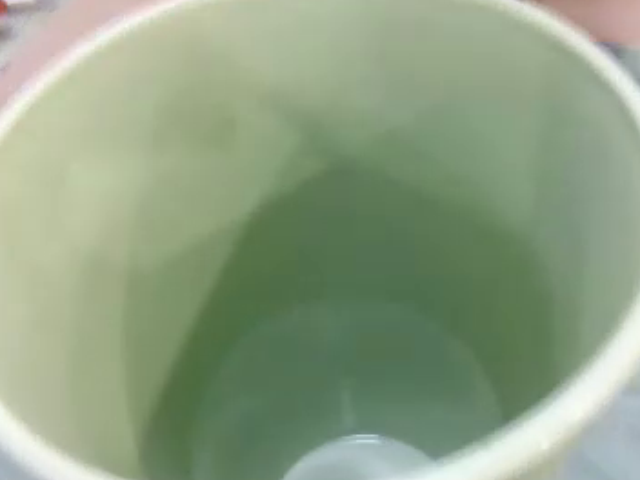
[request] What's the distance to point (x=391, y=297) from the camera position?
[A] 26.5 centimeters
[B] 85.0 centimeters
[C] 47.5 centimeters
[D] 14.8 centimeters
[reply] [D]
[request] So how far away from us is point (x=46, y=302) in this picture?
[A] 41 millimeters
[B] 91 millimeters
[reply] [B]
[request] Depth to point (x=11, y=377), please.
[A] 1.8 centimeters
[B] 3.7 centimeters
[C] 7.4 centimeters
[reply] [C]
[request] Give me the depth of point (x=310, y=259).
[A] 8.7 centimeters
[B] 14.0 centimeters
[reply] [B]
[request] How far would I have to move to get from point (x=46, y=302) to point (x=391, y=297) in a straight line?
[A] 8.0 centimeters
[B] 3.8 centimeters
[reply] [A]
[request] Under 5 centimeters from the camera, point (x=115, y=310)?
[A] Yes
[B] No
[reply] [B]
